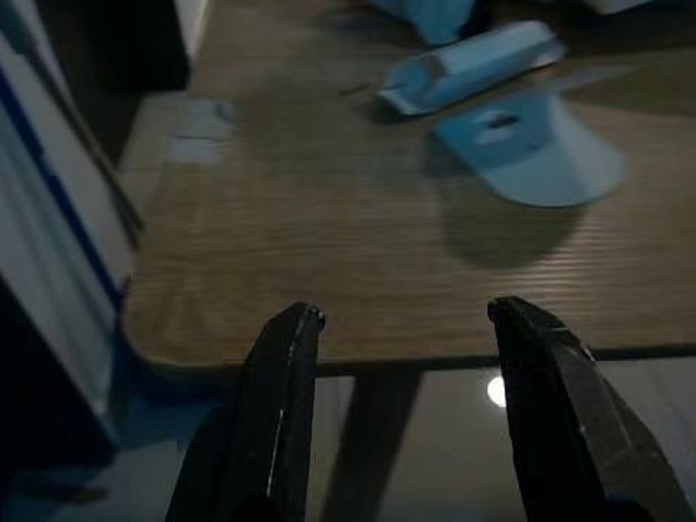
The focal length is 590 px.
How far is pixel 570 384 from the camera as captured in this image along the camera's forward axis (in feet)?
0.253

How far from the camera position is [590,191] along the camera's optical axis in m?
0.284

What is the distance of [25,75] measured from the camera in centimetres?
78.2

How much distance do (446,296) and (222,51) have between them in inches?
9.43

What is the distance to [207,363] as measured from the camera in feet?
0.751

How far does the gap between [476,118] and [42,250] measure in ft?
2.260

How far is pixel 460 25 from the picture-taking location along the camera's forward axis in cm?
37.0

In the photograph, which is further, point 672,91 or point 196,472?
point 672,91

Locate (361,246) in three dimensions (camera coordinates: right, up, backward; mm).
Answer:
(6, 7, -264)

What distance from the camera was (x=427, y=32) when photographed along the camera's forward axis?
1.219ft

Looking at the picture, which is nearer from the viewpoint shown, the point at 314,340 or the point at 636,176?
the point at 314,340

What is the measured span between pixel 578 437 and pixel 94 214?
990mm

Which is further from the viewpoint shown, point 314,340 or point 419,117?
point 419,117

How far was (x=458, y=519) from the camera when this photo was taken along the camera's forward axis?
0.853 m

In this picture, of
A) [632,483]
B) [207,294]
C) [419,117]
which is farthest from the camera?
[419,117]

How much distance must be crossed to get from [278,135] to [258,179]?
36 mm

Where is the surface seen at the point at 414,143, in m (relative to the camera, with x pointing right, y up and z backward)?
(0.036, 0.063, -0.312)

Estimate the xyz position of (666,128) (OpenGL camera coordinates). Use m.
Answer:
(0.175, 0.073, -0.316)

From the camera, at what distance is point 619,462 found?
6.7 cm

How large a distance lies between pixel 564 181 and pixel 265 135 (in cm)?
15.7

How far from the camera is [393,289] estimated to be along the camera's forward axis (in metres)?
0.248

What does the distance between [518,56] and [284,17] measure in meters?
0.174

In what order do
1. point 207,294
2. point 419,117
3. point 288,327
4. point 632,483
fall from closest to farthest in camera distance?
point 632,483
point 288,327
point 207,294
point 419,117
